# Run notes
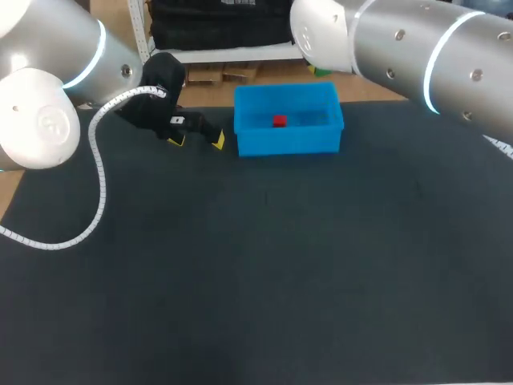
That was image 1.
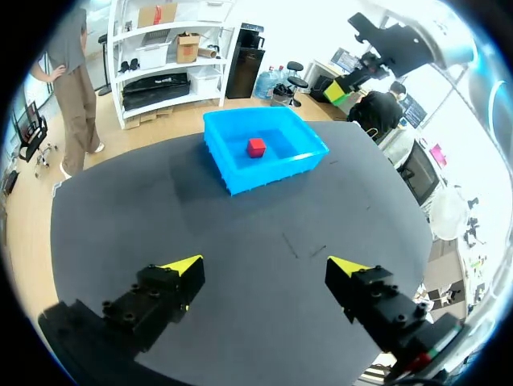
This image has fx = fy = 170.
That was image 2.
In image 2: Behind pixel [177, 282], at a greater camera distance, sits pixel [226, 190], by 23.9 centimeters.
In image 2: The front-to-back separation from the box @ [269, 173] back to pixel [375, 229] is 4.8 centimeters.
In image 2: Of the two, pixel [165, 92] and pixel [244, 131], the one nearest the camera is pixel [244, 131].
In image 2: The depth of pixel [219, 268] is 23.2 centimeters.
